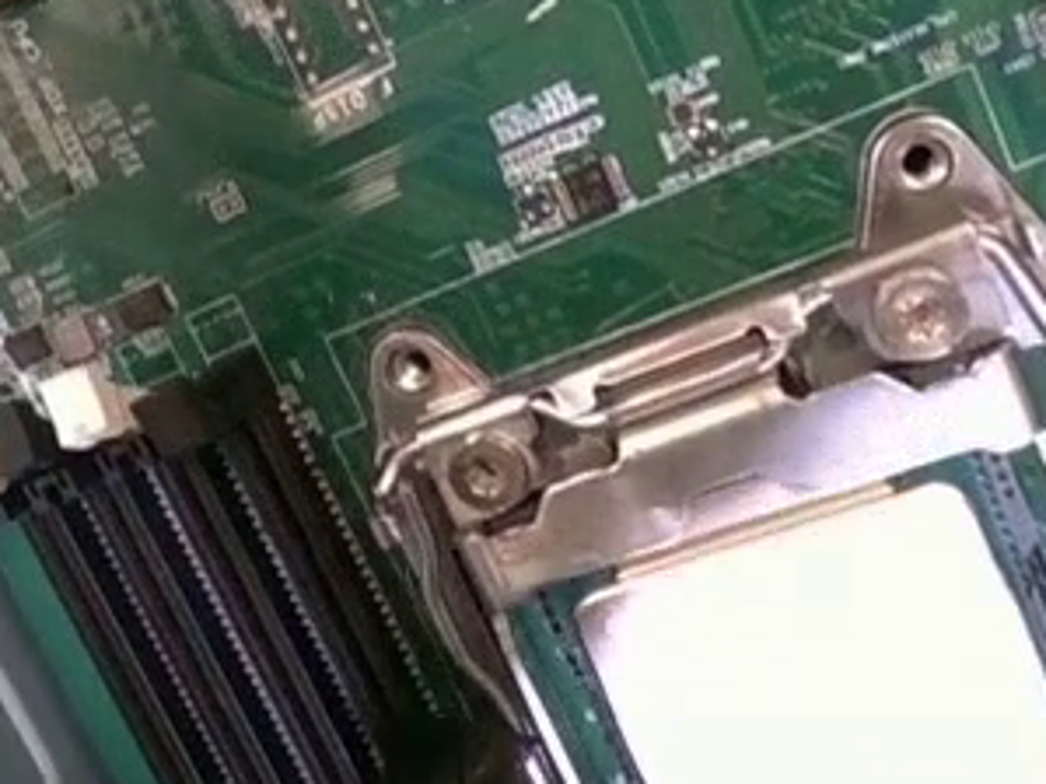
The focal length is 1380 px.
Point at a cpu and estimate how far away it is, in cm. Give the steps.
Pixel: (844, 680)
Edges: (644, 777), (1031, 634)
Size in pixels = √((1031 - 644)² + (777 - 634)²) = 413 px
Actual size ≈ 4.3 cm
Distance from the camera = focal length · actual size / size in pixels = 1380 · 4.3 / 413 = 14.4 cm
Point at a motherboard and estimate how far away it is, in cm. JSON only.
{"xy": [624, 1], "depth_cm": 13.8}
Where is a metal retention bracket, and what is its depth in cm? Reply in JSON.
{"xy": [697, 418], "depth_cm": 14.2}
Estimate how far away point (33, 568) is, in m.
0.18
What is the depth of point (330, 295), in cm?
15.6
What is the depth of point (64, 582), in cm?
17.2
